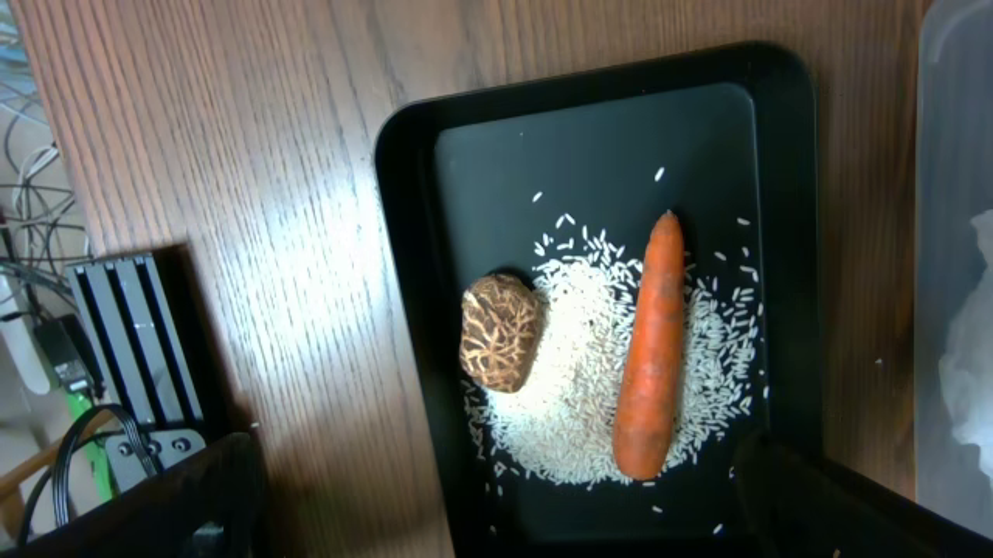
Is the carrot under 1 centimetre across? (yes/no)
No
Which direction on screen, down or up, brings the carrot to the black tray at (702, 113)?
Up
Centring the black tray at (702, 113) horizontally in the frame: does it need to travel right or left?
Left
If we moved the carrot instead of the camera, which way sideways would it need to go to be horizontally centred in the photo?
Left
